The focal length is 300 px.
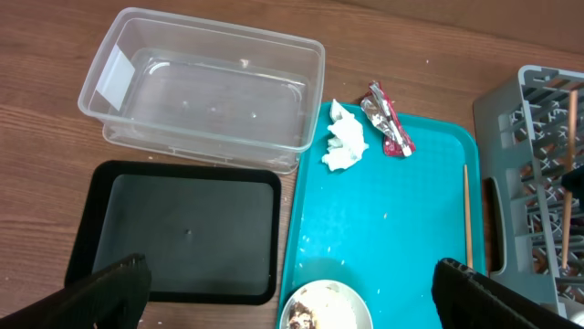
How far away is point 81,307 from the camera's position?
6.6cm

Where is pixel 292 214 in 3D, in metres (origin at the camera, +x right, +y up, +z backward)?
(-0.001, -0.074, -0.452)

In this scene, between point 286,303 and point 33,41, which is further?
point 33,41

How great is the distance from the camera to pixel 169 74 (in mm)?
522

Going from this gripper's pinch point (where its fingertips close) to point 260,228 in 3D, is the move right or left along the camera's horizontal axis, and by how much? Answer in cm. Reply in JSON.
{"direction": "left", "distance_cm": 4.8}

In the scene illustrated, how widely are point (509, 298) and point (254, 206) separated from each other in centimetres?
40.9

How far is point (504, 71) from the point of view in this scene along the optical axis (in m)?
0.60

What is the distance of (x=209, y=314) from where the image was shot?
407 mm

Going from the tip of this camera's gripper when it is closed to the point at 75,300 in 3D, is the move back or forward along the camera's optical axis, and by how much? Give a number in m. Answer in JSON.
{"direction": "back", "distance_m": 0.031}

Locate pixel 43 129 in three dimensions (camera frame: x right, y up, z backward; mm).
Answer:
(-402, 58, -472)

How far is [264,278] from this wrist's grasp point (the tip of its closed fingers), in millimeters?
359

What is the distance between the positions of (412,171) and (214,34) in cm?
39.1

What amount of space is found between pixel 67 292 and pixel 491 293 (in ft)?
0.32

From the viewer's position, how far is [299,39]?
17.48 inches

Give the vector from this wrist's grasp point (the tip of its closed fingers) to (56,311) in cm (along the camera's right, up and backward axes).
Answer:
(-4.7, 0.4, 3.6)

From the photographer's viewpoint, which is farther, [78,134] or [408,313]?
[78,134]

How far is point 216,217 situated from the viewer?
45.0 centimetres

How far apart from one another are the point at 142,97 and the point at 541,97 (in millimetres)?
700

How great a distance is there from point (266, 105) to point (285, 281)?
0.29m

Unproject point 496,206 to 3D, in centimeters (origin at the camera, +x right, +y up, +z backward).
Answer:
(33.0, -6.6, -47.5)

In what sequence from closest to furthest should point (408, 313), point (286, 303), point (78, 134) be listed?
point (286, 303)
point (408, 313)
point (78, 134)

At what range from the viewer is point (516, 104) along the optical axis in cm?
46.3

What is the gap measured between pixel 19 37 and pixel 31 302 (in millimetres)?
453

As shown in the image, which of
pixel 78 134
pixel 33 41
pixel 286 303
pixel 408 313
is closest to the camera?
pixel 286 303

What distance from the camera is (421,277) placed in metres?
0.45

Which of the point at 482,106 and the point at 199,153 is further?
the point at 482,106

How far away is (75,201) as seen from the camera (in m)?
0.44
